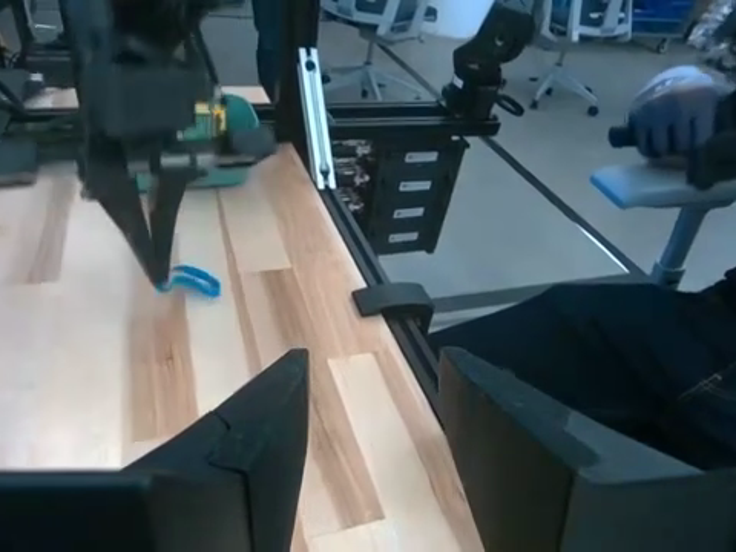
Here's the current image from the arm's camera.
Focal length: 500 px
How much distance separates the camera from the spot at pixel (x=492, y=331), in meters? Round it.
Somewhere near 0.68 m.

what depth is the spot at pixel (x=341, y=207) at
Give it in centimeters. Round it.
I'd estimate 49 cm.

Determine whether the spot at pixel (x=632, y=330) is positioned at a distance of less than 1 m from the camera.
yep

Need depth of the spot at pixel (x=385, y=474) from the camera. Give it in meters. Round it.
Estimated at 0.28 m.

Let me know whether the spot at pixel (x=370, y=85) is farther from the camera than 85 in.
yep

